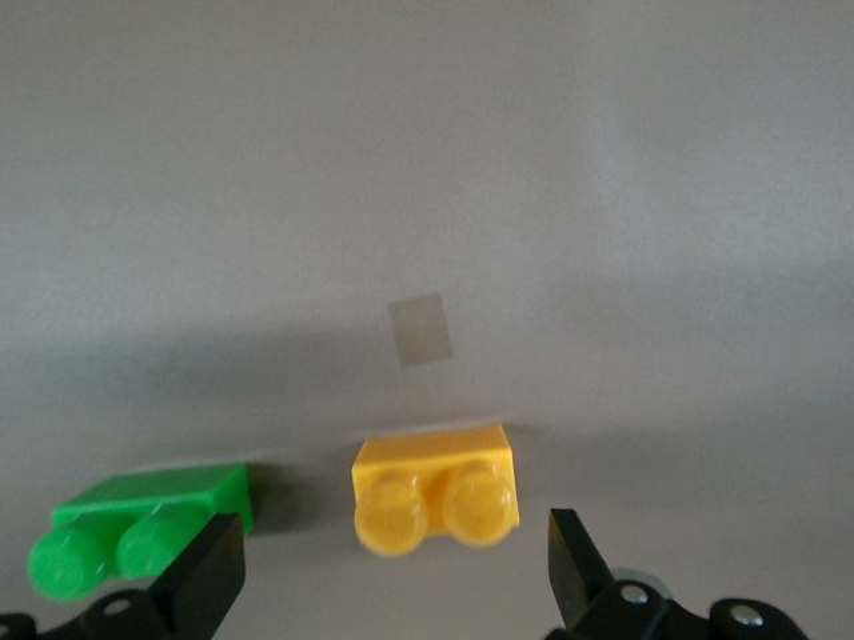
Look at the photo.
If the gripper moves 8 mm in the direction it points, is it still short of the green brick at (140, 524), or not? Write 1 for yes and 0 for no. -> 1
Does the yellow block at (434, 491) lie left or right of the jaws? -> right
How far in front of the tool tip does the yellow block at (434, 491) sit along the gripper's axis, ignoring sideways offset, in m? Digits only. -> 0.031
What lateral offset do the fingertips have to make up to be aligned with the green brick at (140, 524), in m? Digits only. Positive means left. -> +0.094
